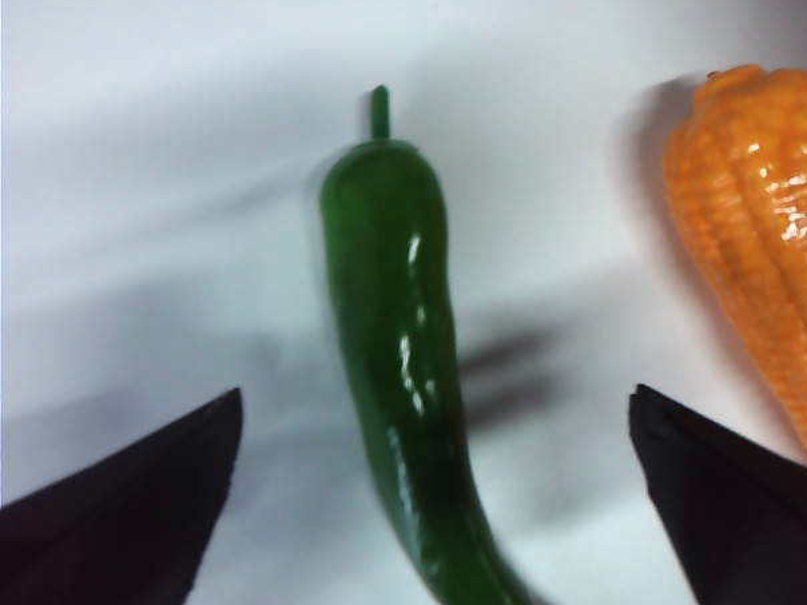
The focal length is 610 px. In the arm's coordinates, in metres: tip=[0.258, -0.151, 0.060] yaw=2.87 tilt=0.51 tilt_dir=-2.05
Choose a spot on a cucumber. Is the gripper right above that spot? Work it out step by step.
Cucumber: pixel (402, 351)
Spot straight below the gripper: (431, 404)
Error right in the image ≈ -0.008 m
Error up in the image ≈ 0.012 m
Image right, in the arm's axes = (cos(yaw), sin(yaw)) = (cos(2.87), sin(2.87)) = (-0.963, 0.268)
Image up, in the arm's axes = (-sin(yaw), cos(yaw)) = (-0.268, -0.963)
Move = error right × image right + error up × image up = -0.008 × (-0.963, 0.268) + 0.012 × (-0.268, -0.963) = (0.004, -0.014) m
Goal = tip + move = (0.258, -0.151) + (0.004, -0.014) = (0.262, -0.165) m
Distance to move = √(0.004² + (-0.014)²) = 0.015 m
Lined up (within 0.02 m)? 0.015 < 0.02, so yes
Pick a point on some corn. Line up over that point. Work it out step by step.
Corn: pixel (775, 245)
Spot straight below the gripper: (431, 404)
Error right in the image ≈ 0.080 m
Error up in the image ≈ 0.038 m
Image right, in the arm's axes = (cos(yaw), sin(yaw)) = (cos(2.87), sin(2.87)) = (-0.963, 0.268)
Image up, in the arm's axes = (-sin(yaw), cos(yaw)) = (-0.268, -0.963)
Move = error right × image right + error up × image up = 0.080 × (-0.963, 0.268) + 0.038 × (-0.268, -0.963) = (-0.087, -0.015) m
Goal = tip + move = (0.258, -0.151) + (-0.087, -0.015) = (0.171, -0.166) m
Distance to move = √((-0.087)² + (-0.015)²) = 0.088 m
Lined up before the move (within 0.02 m)? 0.088 ≥ 0.02, so no
